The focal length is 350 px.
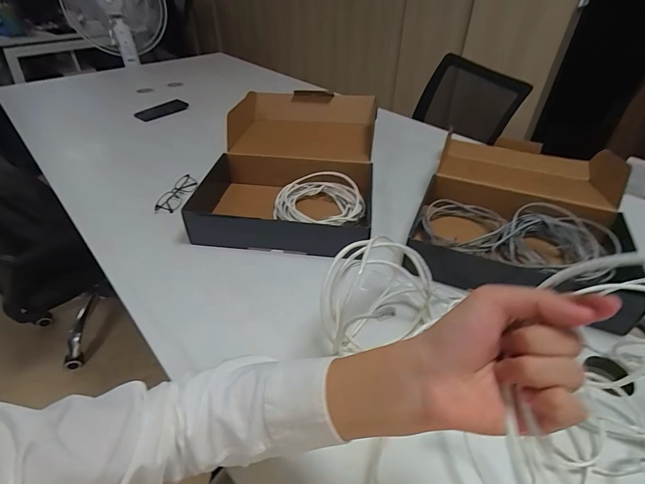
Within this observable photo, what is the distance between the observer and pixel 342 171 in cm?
76.7

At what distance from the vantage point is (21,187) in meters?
1.03

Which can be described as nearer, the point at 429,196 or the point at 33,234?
the point at 429,196

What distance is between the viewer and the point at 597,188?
83.4 cm

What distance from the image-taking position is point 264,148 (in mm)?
1141

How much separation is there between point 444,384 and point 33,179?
1.27m

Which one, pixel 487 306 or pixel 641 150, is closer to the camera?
pixel 487 306

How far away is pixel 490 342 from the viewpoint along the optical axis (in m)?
0.22

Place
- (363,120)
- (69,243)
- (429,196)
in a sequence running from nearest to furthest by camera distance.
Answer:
(429,196), (363,120), (69,243)

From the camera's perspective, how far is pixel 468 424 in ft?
0.69

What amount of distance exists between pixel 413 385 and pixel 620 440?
1.190 ft

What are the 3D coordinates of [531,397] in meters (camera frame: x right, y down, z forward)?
(0.122, 0.091, 0.207)

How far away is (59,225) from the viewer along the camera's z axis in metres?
1.06

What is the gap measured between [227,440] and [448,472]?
249 mm

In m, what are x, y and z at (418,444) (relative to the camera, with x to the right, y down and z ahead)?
(0.110, 0.233, 0.405)

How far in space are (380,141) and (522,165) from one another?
0.35 meters

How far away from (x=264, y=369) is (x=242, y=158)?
602 millimetres

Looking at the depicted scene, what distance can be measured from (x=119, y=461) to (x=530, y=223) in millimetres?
686

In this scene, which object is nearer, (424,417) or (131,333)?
(424,417)

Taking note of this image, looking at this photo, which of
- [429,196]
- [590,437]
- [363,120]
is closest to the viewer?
[590,437]

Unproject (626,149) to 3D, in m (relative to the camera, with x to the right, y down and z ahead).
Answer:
(1.256, -0.383, 1.462)

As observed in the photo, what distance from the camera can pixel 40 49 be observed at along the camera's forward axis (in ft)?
6.78

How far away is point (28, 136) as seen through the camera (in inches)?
56.85
